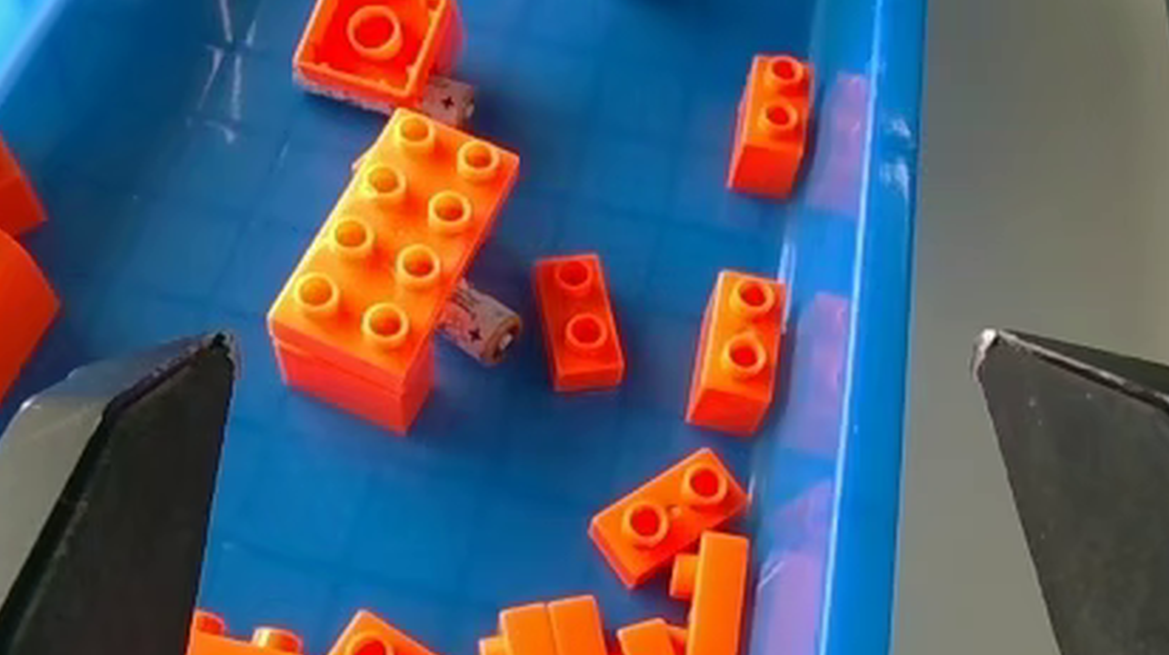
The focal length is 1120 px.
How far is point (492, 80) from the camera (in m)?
0.287
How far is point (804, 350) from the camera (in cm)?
22.3
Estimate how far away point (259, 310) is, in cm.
25.0
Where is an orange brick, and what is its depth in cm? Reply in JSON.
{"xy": [693, 497], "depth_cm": 21.8}
